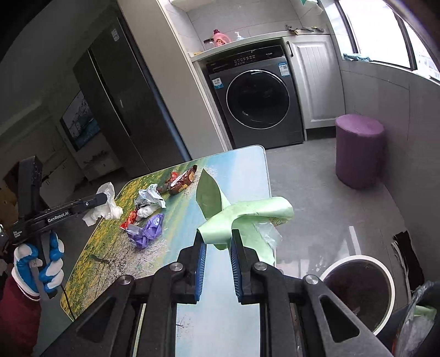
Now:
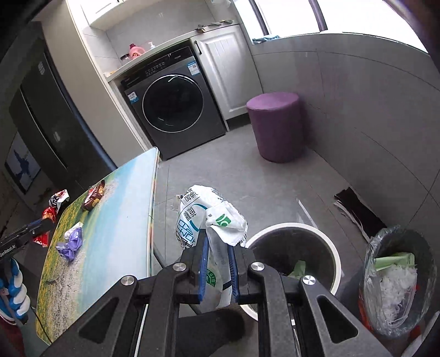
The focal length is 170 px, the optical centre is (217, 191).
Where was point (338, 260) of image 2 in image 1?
[393, 300]
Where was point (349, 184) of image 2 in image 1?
[407, 228]
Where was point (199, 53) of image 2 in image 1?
[291, 54]
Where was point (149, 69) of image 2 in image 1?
[239, 58]
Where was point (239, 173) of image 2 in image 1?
[314, 187]
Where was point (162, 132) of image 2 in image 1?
[241, 125]
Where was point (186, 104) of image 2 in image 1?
[272, 103]
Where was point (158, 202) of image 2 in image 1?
hidden
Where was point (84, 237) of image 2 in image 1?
[165, 225]
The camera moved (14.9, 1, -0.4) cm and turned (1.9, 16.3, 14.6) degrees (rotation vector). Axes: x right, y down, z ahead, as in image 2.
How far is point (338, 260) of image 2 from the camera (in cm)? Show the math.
Match in image 1: (393, 300)
Lens distortion: too large to triangulate
Depth by eye ≈ 27.6 cm
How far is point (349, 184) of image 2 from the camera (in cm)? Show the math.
Match in image 1: (407, 228)
Lens distortion: too large to triangulate
Depth by eye ≈ 65.6 cm
